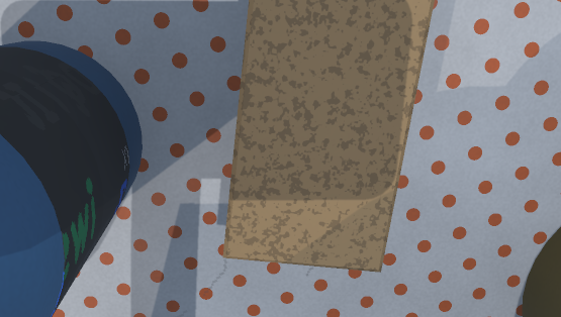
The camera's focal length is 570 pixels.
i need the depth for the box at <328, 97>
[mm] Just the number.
97
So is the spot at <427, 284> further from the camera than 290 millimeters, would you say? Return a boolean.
False
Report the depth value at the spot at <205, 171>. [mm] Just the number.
134
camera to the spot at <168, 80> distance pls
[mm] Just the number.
128
